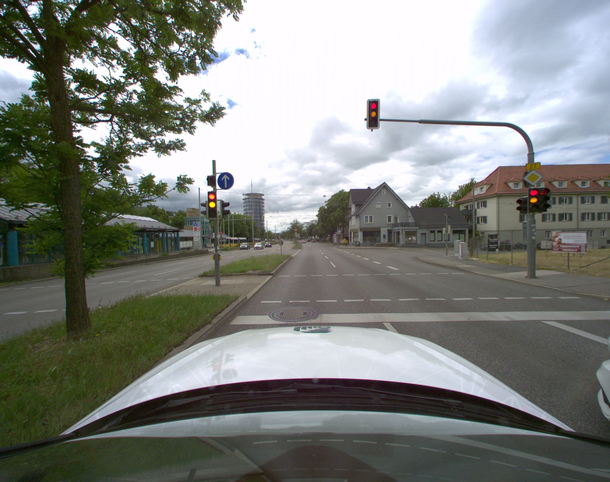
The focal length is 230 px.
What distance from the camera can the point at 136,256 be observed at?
2050 cm

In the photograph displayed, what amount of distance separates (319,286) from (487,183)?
161ft

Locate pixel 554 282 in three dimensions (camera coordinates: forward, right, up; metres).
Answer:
(7.48, 8.05, -1.38)

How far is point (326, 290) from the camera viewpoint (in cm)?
719

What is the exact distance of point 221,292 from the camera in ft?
22.4

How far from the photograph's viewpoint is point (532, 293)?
6.24 metres

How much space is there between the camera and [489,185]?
42.2 meters

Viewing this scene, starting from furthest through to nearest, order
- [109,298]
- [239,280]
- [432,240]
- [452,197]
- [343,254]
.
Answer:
[452,197] → [432,240] → [343,254] → [239,280] → [109,298]

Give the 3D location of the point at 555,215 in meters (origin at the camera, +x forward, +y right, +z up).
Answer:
(39.43, 42.63, 4.04)

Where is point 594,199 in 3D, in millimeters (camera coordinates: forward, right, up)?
(39453, 49372, 6760)

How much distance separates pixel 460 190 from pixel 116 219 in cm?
6467

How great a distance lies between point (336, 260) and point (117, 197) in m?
14.5

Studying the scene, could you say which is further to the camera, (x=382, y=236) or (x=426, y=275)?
(x=382, y=236)

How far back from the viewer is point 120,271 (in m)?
15.0

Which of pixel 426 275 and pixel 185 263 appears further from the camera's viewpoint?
pixel 185 263

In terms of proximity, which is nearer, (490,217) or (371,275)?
(371,275)

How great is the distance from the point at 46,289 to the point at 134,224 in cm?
939

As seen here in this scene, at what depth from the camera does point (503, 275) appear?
29.9 ft

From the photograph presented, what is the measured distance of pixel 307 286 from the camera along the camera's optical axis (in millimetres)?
7734

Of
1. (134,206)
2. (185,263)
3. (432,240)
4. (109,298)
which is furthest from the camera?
(432,240)

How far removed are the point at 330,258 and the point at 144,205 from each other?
16132mm

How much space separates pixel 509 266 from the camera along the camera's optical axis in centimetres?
1067

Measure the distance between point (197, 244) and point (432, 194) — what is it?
47979 mm
